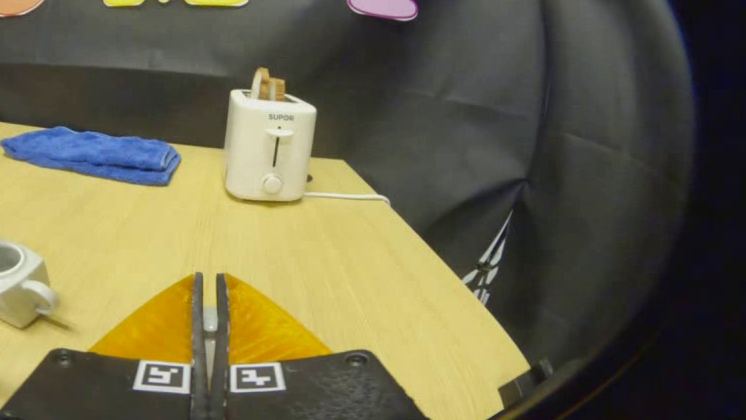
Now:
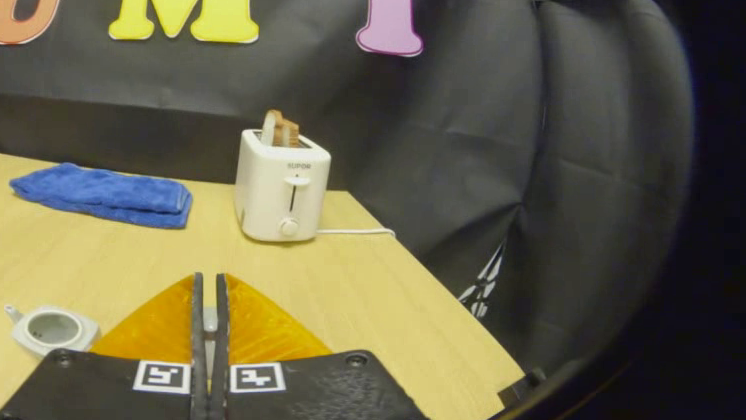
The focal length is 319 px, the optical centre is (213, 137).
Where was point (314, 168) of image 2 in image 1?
[297, 120]
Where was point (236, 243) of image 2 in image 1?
[219, 202]
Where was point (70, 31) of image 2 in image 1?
[66, 1]
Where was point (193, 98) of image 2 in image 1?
[184, 61]
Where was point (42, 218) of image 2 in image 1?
[26, 174]
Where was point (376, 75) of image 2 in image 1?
[370, 39]
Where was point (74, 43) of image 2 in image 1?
[70, 12]
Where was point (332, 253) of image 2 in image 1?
[320, 217]
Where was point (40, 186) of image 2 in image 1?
[29, 145]
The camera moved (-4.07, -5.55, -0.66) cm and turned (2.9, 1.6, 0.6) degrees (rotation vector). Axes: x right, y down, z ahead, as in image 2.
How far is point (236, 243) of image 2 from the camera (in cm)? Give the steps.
In image 1: (219, 202)
Lens distortion: too large to triangulate
Estimated depth ≈ 47.7 cm
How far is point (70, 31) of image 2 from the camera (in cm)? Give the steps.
In image 1: (66, 1)
Lens distortion: too large to triangulate
Estimated depth ≈ 69.3 cm
